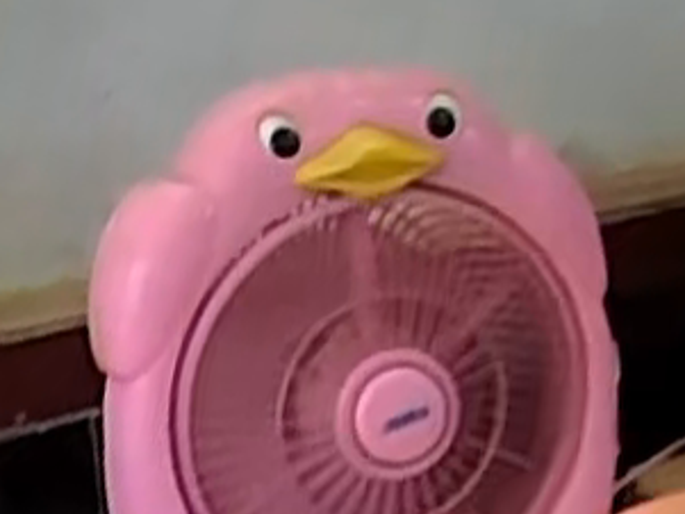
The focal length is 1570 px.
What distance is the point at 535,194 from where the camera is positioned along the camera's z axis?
36.01 inches

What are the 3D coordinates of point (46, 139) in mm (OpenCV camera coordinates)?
(-212, -84, 1110)

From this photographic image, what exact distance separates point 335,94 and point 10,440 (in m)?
0.308

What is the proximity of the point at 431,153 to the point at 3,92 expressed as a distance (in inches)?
13.66

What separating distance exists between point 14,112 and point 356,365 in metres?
0.344

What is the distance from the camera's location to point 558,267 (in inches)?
36.45

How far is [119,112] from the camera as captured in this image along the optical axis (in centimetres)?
107.3

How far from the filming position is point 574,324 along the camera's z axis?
0.936 meters

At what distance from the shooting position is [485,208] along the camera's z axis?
0.905 meters

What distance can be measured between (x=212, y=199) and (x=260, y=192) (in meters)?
0.027

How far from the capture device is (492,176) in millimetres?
902

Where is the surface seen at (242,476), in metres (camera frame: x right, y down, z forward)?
(-0.057, 0.126, 0.897)

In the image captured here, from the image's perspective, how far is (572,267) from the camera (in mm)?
928

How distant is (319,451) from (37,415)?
0.214 meters

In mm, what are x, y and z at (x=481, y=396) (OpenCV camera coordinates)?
(81, 83, 938)

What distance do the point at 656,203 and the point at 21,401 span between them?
507 millimetres

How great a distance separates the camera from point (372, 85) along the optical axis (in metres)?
0.912

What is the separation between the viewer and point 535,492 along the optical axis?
97.3 cm
